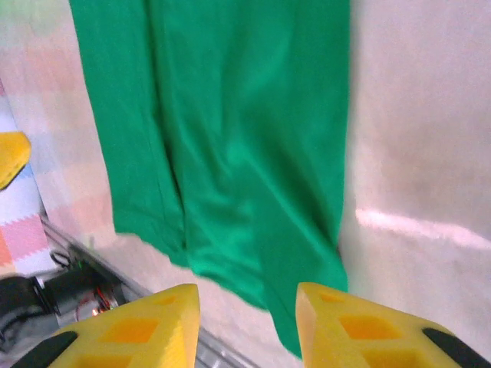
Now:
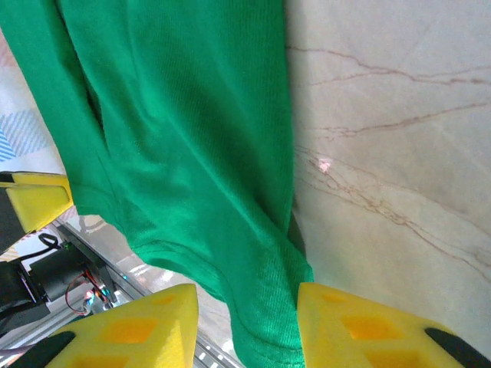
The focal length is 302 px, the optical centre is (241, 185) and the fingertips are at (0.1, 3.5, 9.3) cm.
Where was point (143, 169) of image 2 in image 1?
[214, 200]
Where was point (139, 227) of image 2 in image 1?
[198, 244]
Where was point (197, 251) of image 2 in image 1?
[247, 266]
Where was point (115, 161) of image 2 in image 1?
[189, 191]
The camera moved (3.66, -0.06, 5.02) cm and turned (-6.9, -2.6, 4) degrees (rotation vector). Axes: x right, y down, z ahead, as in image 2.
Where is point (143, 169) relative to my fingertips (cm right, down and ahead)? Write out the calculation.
In image 1: (214, 200)
Lens distortion: small
Without the rotation = (214, 200) rotated by (6.9, 2.6, -4) degrees = (228, 165)
Shift in x = 228 - 143 = 85 px
Pixels from centre = 228 - 241 = -13 px
Depth = (focal length * move right - pixels from centre * move ahead) / shift = (302 * 3.66 - (-13) * 5.02) / 85 = (1105.32 - (-65.26)) / 85 = 1170.58 / 85 = 13.8 cm
Right of the camera = (x - centre x) * depth / focal length = (143 - 241) * 13.8 / 302 = -4.5 cm
Down from the camera = (y - centre y) * depth / focal length = (169 - 185) * 13.8 / 302 = -0.7 cm
From the fingertips = (right, down, depth) - fingertips = (-4.5, -0.7, 13.8) - (0.1, 3.5, 9.3) = (-4.6, -4.2, 4.5) cm
Is that point where the fingertips would close? no
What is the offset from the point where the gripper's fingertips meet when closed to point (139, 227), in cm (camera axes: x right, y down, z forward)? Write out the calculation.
In image 1: (198, 244)
Lens distortion: small
Without the rotation = (198, 244) rotated by (6.9, 2.6, -4) degrees = (215, 209)
Shift in x = 215 - 139 = 76 px
Pixels from centre = 215 - 241 = -26 px
Depth = (focal length * move right - pixels from centre * move ahead) / shift = (302 * 3.66 - (-26) * 5.02) / 76 = (1105.32 - (-130.52)) / 76 = 1235.84 / 76 = 16.3 cm
Right of the camera = (x - centre x) * depth / focal length = (139 - 241) * 16.3 / 302 = -5.5 cm
Down from the camera = (y - centre y) * depth / focal length = (227 - 185) * 16.3 / 302 = 2.3 cm
From the fingertips = (right, down, depth) - fingertips = (-5.5, 2.3, 16.3) - (0.1, 3.5, 9.3) = (-5.6, -1.2, 7.0) cm
Is that point where the fingertips would close? no
